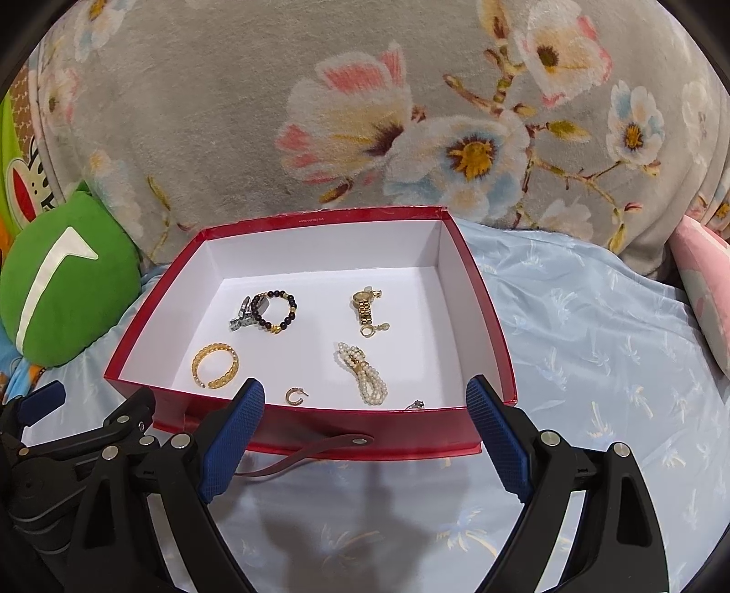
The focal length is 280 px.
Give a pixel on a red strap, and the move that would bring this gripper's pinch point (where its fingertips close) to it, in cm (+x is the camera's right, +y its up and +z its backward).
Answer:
(315, 449), offset (-3.5, -5.8, -3.8)

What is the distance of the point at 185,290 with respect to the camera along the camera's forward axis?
0.988 feet

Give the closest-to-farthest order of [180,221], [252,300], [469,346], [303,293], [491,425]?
1. [491,425]
2. [469,346]
3. [252,300]
4. [303,293]
5. [180,221]

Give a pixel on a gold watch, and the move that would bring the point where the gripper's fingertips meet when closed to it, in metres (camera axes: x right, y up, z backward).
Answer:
(365, 308), offset (-0.002, 0.034, -0.183)

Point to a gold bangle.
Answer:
(216,365)

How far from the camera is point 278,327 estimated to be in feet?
1.006

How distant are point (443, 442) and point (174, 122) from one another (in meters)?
0.481

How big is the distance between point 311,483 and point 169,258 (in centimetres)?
47.0

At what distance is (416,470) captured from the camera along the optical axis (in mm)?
197

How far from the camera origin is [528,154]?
31.4 cm

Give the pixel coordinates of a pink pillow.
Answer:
(703, 278)

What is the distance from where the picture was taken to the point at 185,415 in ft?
0.587

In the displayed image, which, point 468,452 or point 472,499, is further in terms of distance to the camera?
point 468,452

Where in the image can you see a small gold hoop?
(294, 395)

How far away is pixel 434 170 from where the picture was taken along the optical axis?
34.9cm

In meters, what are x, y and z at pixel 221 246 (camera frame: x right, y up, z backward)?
(-0.203, 0.084, -0.350)

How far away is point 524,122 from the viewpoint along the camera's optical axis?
27.5 centimetres

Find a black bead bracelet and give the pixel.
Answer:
(275, 311)

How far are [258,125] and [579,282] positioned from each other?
485 mm

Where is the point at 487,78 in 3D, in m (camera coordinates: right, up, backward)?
(0.146, 0.277, -0.235)

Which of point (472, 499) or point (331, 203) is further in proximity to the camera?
point (331, 203)

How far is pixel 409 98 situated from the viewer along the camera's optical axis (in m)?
0.270

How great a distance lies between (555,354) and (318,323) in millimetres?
276
